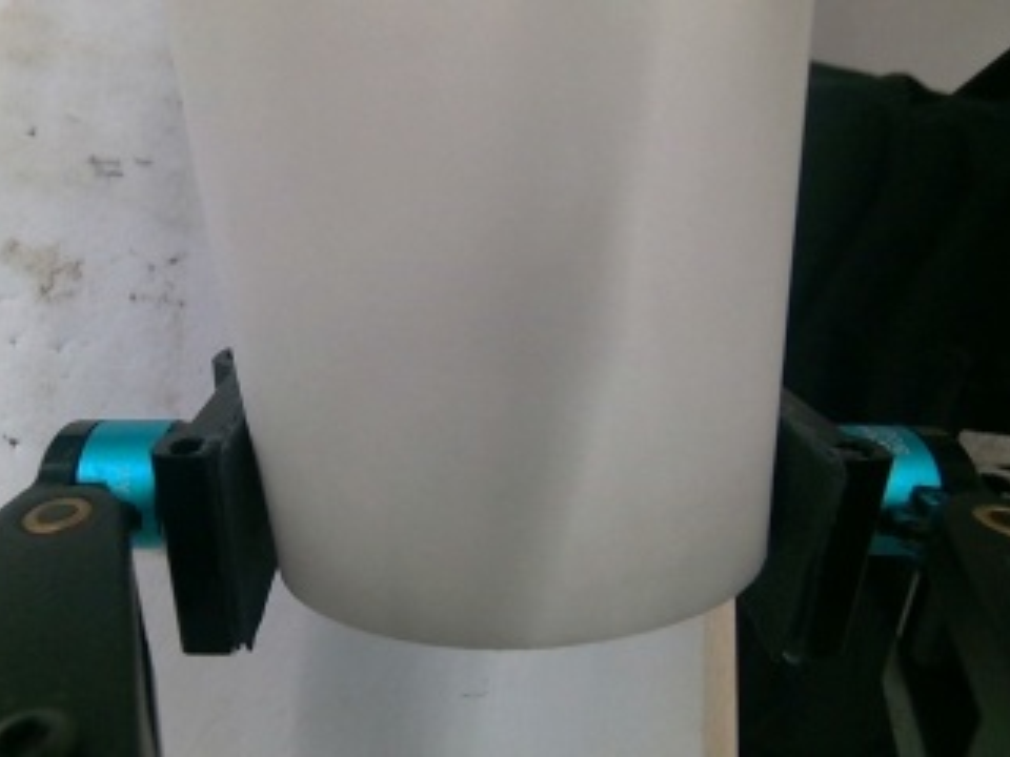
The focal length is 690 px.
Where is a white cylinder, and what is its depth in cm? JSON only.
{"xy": [497, 168], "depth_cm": 5.6}
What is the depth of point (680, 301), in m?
0.061
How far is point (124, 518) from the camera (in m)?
0.068
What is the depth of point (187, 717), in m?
0.165
